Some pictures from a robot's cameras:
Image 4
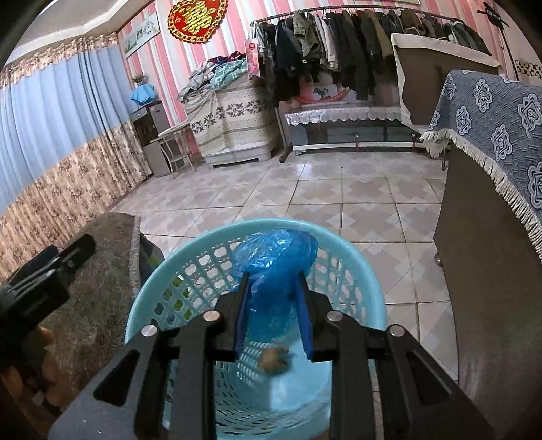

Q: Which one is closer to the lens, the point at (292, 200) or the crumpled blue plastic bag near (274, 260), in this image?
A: the crumpled blue plastic bag near (274, 260)
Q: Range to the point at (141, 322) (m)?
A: approx. 0.17 m
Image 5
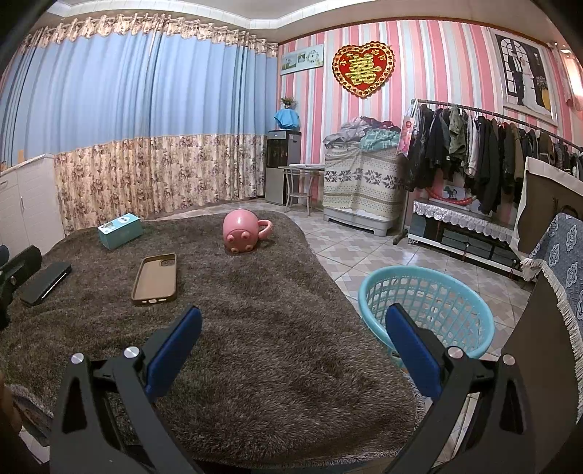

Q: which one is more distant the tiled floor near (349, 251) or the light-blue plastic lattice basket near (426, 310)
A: the tiled floor
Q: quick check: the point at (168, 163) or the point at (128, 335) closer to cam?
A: the point at (128, 335)
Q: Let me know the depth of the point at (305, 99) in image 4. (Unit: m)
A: approx. 1.77 m
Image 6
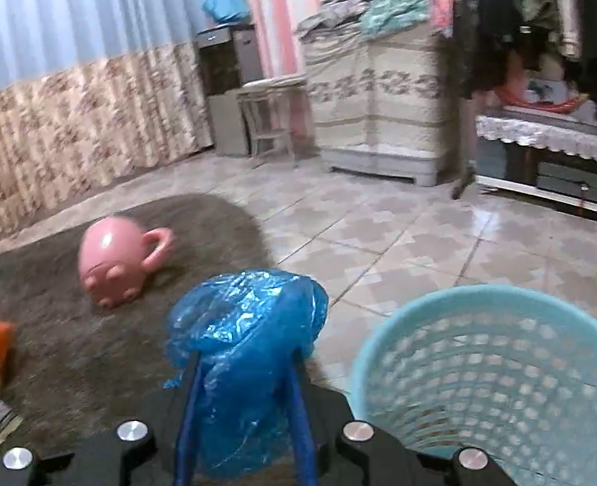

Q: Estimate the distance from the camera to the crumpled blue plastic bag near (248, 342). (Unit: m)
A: approx. 0.11 m
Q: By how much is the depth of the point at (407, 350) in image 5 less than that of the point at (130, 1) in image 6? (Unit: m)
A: 2.18 m
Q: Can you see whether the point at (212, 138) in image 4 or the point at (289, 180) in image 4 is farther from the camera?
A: the point at (212, 138) in image 4
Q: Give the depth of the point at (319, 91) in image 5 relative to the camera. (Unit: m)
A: approx. 2.51 m
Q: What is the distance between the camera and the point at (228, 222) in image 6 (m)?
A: approx. 0.51 m
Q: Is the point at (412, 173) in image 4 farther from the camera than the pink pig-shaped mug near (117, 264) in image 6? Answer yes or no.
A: yes
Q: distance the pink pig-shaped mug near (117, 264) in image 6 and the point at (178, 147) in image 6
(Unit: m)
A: approx. 2.85 m
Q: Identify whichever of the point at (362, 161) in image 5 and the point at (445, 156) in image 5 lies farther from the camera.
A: the point at (362, 161) in image 5
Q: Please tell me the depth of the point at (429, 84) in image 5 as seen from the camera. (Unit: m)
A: approx. 1.61 m
